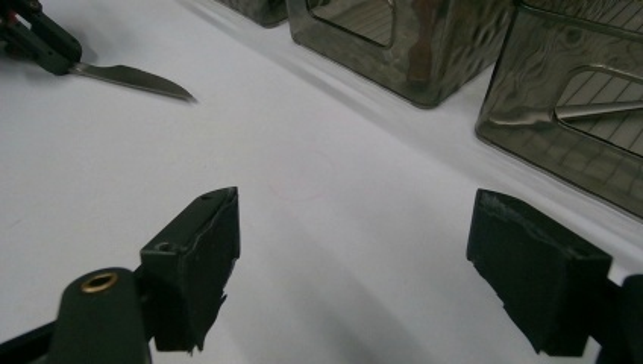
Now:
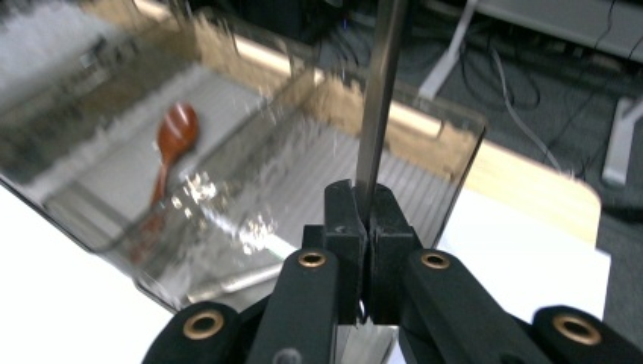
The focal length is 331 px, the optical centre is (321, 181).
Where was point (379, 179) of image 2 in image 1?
out of view
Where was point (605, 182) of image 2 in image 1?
out of view
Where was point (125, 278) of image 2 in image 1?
[396, 99]
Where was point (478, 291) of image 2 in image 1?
on the gripper
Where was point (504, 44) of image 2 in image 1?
out of view
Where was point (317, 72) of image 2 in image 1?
out of view
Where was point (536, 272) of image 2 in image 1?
out of view
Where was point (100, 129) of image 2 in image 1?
out of view
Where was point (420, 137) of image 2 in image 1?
out of view
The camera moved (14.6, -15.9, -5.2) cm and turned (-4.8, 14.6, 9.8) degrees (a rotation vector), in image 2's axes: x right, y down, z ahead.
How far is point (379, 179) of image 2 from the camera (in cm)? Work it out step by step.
In image 1: out of view, so can't triangulate
Depth ≈ 33.9 cm
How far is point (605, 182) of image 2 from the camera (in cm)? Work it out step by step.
In image 1: out of view, so can't triangulate
Depth ≈ 111.3 cm
